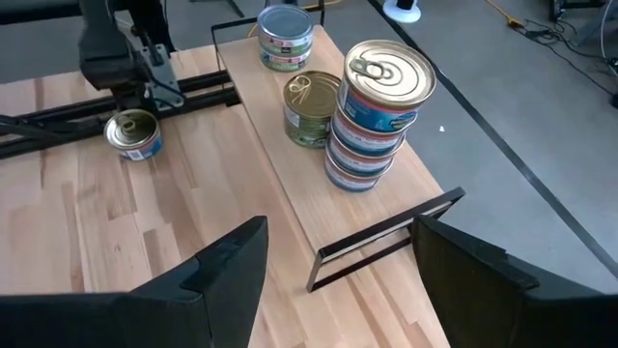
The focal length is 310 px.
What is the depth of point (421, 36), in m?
2.378
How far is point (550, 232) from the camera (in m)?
1.598
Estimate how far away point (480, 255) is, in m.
0.074
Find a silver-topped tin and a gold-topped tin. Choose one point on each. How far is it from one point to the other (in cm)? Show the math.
Silver-topped tin: pixel (286, 35), depth ≈ 46.2 cm
Gold-topped tin: pixel (311, 106), depth ≈ 39.5 cm
Gap across the image ≈ 12.7 cm
Depth gap = 46.2 − 39.5 = 6.7 cm
Total distance = √(gap across the image² + depth gap²) = √(12.7² + 6.7²) = 14.4 cm
